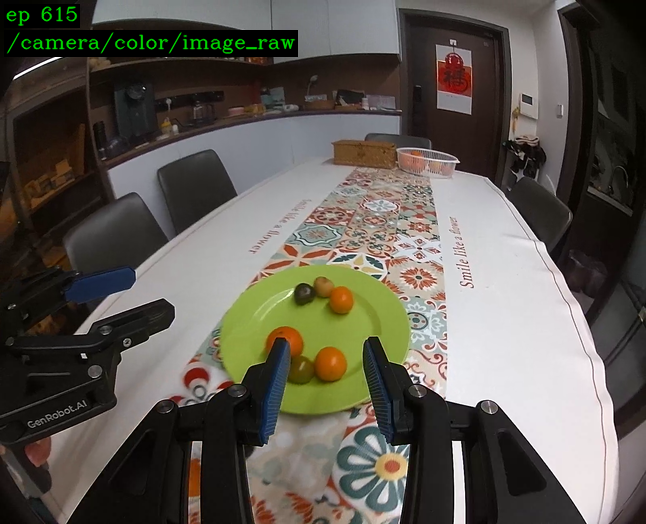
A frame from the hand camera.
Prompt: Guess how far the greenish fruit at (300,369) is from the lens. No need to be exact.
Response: 225 mm.

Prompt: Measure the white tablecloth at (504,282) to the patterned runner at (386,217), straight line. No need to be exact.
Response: 291 mm.

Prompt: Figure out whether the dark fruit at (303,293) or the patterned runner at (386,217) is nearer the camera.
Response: The dark fruit.

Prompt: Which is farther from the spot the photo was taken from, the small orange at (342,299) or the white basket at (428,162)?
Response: The white basket.

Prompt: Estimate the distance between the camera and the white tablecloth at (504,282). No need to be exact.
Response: 346 mm.

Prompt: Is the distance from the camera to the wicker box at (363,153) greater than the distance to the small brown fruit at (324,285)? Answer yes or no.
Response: Yes.

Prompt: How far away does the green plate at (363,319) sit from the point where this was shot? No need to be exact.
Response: 298 mm.

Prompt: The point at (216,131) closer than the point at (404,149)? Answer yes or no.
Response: No.

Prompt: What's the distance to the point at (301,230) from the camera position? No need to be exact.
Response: 505 mm.

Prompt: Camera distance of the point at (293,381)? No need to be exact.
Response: 227 mm.

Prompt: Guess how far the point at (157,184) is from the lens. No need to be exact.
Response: 846 mm.

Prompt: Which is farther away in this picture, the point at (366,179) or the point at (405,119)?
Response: The point at (405,119).

